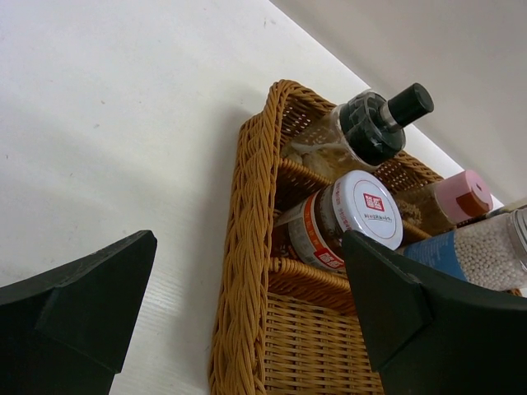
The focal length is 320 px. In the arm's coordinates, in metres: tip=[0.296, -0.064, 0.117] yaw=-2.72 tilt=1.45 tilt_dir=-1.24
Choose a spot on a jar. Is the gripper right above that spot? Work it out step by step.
Jar: at (357, 203)
Going straight down, the gripper lands at: (166, 290)
Error right in the picture ≈ 0.084 m
Error up in the picture ≈ 0.045 m
Picture right, in the arm's axes = (cos(yaw), sin(yaw)) = (cos(-2.72), sin(-2.72)) = (-0.912, -0.409)
Picture up, in the arm's axes = (-sin(yaw), cos(yaw)) = (0.409, -0.912)
Move = error right · picture right + error up · picture up = 0.084 · (-0.912, -0.409) + 0.045 · (0.409, -0.912) = (-0.058, -0.075) m
Target = tip + move = (0.296, -0.064) + (-0.058, -0.075) = (0.238, -0.139) m
Length of the move = √((-0.058)² + (-0.075)²) = 0.095 m
Lined up (within 0.02 m)? 0.095 ≥ 0.02, so no
